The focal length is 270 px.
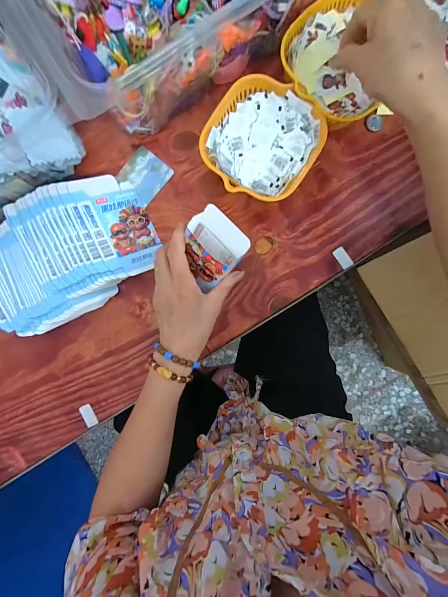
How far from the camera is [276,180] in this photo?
373 millimetres

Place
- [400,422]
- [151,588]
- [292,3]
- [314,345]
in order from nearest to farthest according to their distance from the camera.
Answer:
1. [151,588]
2. [292,3]
3. [314,345]
4. [400,422]

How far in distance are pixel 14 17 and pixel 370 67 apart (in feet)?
1.188

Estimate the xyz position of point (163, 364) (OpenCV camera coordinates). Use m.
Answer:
(-0.071, 0.077, 0.315)

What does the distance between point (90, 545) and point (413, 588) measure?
27.5 centimetres

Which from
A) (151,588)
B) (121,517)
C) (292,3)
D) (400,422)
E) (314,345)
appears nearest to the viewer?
(151,588)

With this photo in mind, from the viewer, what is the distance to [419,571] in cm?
15.4

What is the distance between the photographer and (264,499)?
0.255 m

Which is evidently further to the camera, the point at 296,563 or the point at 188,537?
the point at 188,537

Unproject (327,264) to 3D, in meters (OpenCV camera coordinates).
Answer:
(0.153, -0.050, 0.396)

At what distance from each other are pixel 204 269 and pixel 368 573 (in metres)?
0.282

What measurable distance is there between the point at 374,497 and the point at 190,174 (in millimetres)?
419

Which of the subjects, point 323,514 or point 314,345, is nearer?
point 323,514

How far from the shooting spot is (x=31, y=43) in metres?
0.271

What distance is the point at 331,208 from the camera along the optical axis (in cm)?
39.5

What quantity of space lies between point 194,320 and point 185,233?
9.9 cm

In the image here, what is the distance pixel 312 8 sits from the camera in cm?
34.1

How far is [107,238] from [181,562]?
353mm

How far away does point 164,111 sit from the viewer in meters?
0.369

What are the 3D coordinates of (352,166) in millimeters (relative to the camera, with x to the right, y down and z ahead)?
(189, -193, 394)

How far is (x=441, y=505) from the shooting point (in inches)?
7.06

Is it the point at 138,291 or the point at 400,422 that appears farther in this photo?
the point at 400,422

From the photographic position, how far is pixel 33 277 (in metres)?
0.356
